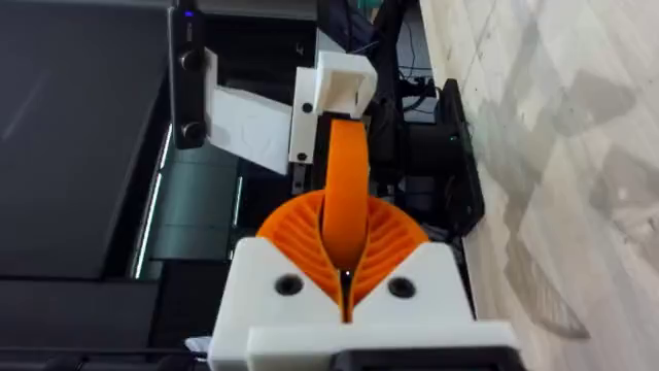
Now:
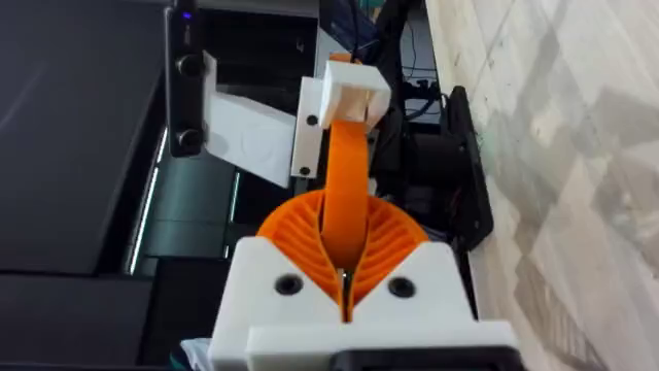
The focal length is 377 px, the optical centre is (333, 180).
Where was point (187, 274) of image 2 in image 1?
[192, 276]
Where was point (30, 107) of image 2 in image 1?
[35, 115]
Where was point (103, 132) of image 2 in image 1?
[107, 138]
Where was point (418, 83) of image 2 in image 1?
[415, 81]
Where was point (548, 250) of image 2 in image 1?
[534, 228]
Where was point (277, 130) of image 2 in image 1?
[275, 119]
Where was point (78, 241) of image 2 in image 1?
[84, 246]
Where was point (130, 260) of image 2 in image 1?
[135, 264]
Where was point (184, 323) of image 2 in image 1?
[188, 324]
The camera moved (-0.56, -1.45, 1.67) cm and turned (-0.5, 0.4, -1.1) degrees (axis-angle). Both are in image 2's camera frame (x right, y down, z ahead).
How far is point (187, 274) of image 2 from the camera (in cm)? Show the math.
Match in image 1: (192, 276)
Lens distortion: small
Corrected for the turn = (192, 276) rotated by (0.5, -0.4, 1.1) degrees = (188, 270)
Disparity in y = 270 − 274 = -4 px, too small to triangulate
Estimated depth ≈ 183.6 cm
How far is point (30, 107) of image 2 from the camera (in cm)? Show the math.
Match in image 1: (35, 115)
Lens distortion: small
Corrected for the turn = (35, 115) rotated by (0.5, -0.4, 1.1) degrees = (32, 105)
Disparity in x = 32 − 30 = 2 px, too small to triangulate
Estimated depth ≈ 259.7 cm
